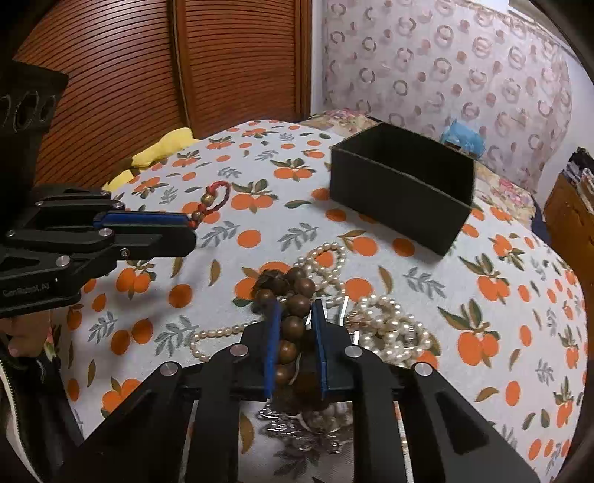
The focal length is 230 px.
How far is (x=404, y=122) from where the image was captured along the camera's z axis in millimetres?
1636

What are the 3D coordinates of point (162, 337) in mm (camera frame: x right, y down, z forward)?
(-93, 60, 131)

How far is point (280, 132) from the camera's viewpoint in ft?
1.158

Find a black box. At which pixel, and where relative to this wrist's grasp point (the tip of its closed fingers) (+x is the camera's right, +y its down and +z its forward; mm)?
(389, 200), offset (77, -78, 48)

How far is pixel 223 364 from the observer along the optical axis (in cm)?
6.9

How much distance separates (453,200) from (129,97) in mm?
916

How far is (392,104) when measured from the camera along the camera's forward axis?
158.9 centimetres

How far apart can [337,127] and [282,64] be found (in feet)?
1.535

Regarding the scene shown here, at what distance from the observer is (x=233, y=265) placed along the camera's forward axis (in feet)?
0.566

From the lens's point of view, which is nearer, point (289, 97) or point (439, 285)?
point (439, 285)

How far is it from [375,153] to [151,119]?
811 millimetres

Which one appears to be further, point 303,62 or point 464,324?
point 303,62

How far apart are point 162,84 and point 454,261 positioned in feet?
3.181

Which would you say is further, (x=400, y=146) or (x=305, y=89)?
(x=305, y=89)

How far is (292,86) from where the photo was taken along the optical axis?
3.443 ft

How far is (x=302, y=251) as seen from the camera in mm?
180

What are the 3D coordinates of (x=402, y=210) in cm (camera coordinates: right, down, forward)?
(8.9, -3.4, 17.4)

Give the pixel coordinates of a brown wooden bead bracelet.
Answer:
[299,302]

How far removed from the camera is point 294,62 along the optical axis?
95.1 centimetres
